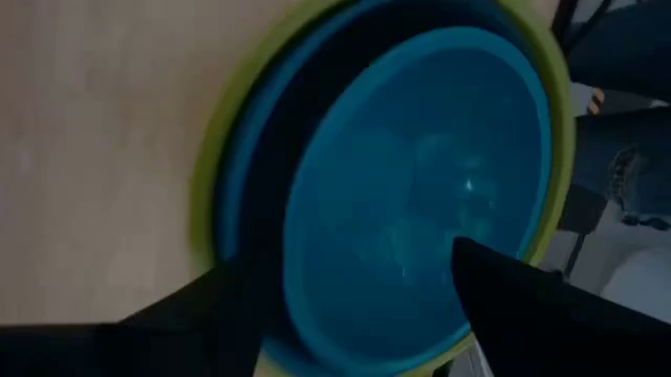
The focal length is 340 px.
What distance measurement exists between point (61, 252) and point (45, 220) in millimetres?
18

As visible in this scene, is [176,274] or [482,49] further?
[176,274]

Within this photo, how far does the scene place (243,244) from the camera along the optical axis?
12.5 cm

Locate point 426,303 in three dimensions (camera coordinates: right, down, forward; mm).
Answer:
(48, 61, 185)

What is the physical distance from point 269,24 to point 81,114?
0.100 m

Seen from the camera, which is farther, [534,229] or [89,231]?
[534,229]

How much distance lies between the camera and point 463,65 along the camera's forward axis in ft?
0.505

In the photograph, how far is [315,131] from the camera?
12.2cm

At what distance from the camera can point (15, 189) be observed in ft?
0.502

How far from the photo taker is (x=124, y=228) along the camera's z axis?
0.579 ft

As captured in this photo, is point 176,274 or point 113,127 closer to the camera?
point 113,127

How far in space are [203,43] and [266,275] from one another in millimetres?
132

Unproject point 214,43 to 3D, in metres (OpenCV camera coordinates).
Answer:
(-0.062, -0.075, 0.169)

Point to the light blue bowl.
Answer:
[409,199]

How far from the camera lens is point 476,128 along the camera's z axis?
0.179 m

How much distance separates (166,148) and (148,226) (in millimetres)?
44

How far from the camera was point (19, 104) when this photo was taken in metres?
0.145

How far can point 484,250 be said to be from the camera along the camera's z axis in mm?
91

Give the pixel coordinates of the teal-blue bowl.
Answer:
(419, 178)
